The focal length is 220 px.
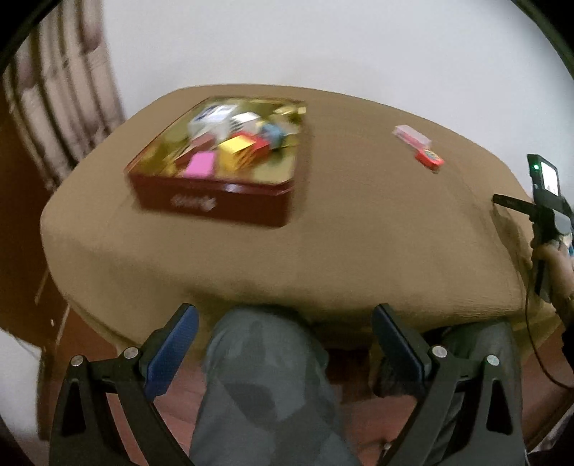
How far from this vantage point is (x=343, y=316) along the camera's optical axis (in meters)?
0.176

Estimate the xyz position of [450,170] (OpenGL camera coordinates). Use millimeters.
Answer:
(307, 135, -320)

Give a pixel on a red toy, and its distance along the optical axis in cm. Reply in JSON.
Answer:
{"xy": [429, 159], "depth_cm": 29.8}

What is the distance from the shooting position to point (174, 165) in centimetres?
24.5

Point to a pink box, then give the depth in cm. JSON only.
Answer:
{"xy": [411, 134], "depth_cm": 33.4}

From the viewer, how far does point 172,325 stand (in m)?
0.084

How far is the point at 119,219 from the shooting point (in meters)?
0.203

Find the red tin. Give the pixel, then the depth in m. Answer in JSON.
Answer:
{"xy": [215, 201], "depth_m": 0.180}

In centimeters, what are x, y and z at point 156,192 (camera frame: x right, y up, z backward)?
(-12.3, 4.7, -17.9)

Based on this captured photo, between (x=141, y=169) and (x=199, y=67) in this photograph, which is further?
(x=199, y=67)

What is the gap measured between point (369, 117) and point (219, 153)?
34.6 cm

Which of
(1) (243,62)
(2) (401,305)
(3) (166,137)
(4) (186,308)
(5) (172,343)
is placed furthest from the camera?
(1) (243,62)

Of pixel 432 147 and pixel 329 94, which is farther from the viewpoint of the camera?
pixel 329 94

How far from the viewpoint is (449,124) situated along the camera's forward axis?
486mm

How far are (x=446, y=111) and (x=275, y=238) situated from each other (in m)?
0.682

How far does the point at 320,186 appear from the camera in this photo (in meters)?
0.249

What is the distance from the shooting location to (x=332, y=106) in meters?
0.424

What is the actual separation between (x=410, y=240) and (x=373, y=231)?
0.045 meters

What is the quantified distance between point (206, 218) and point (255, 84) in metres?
0.551

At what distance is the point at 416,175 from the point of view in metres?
0.289
